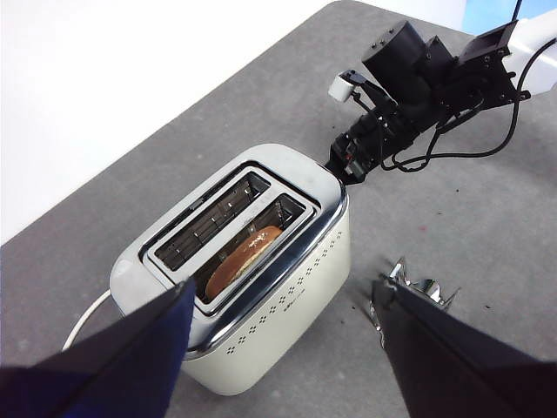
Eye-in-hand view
What's the camera's distance to the bread? A rough figure will do. The picture puts the bread at a depth of 39 cm.
How far must you still advance to be level with the toaster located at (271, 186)? A rough figure will do. Measured along the approach axis, the fingertips are short of the toaster by 31 cm.
Should the end effector go left or right so it's aligned with the toaster? Measured against the claw, the toaster lies left.
